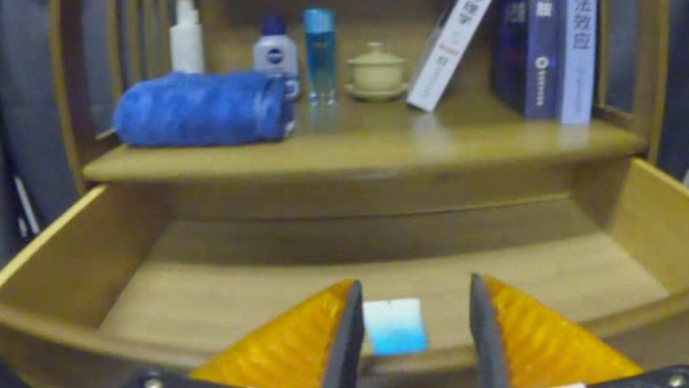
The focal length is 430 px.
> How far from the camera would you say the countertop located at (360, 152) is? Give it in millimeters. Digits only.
372
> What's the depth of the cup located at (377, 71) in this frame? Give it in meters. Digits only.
0.54
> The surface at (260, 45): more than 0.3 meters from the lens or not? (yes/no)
yes
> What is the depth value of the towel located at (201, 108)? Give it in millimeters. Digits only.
379
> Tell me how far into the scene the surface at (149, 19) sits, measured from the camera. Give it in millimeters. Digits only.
451
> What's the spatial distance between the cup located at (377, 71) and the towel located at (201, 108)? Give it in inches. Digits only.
10
